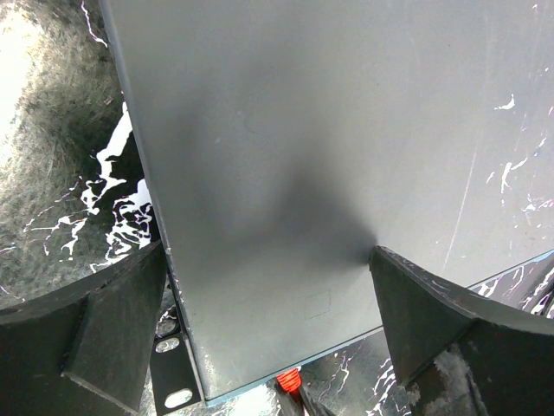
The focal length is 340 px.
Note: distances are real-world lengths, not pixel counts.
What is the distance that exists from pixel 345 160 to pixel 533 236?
0.518 ft

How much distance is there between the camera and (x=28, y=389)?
0.064m

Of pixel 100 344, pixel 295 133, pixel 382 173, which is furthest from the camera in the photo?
pixel 382 173

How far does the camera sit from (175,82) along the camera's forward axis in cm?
8.8

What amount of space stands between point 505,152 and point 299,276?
0.115 meters

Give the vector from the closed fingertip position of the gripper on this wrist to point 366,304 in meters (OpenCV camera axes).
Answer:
(0.044, 0.026, 0.013)

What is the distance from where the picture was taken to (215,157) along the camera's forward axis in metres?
0.101

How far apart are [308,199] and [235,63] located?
0.170 feet

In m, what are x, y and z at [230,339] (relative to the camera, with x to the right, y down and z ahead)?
(-0.019, 0.051, 0.134)

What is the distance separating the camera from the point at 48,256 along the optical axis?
0.134 meters

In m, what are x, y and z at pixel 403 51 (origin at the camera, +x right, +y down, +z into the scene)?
(0.043, -0.054, 0.114)

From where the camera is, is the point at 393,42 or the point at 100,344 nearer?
the point at 100,344

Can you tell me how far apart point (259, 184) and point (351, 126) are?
0.126ft

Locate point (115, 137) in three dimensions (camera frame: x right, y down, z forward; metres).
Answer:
(-0.061, -0.028, 0.126)

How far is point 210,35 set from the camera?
0.288ft

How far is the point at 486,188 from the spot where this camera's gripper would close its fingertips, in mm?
109

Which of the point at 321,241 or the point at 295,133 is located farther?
the point at 321,241

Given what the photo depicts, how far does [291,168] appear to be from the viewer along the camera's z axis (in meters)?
0.114

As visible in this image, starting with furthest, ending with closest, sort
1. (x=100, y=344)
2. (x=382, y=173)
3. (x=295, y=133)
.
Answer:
(x=382, y=173) → (x=295, y=133) → (x=100, y=344)

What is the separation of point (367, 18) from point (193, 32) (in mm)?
55

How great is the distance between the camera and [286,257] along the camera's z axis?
0.422 ft

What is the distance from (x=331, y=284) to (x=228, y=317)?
4.7cm

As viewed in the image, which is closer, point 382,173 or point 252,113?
point 252,113

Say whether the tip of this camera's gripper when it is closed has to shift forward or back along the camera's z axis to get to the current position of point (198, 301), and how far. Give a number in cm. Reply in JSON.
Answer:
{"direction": "back", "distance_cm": 2.9}

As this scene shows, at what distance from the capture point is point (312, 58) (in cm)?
10.2

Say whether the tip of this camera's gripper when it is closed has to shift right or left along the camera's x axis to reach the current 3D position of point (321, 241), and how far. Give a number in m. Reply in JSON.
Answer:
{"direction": "right", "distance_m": 0.019}

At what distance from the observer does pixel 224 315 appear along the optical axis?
128mm
